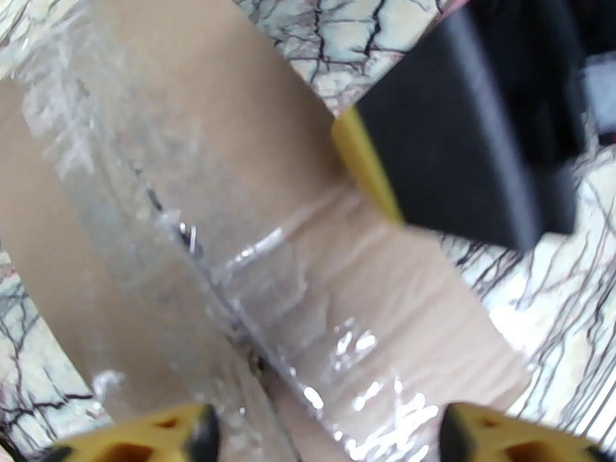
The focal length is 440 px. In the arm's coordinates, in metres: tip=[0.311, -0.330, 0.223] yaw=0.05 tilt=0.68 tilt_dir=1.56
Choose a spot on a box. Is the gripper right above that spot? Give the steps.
Box: at (210, 225)
Going straight down, the gripper lands at: (300, 377)
Gap right in the image ≈ -0.029 m
Gap up in the image ≈ 0.049 m
Image right, in the arm's axes = (cos(yaw), sin(yaw)) = (cos(0.05), sin(0.05)) = (0.999, 0.050)
Image up, in the arm's axes = (-sin(yaw), cos(yaw)) = (-0.050, 0.999)
Move = gap right × image right + gap up × image up = -0.029 × (0.999, 0.050) + 0.049 × (-0.050, 0.999) = (-0.031, 0.048) m
Target = tip + move = (0.311, -0.330) + (-0.031, 0.048) = (0.280, -0.282) m
Length of the move = √((-0.031)² + 0.048²) = 0.057 m
Lined up (within 0.02 m)? 0.057 ≥ 0.02, so no
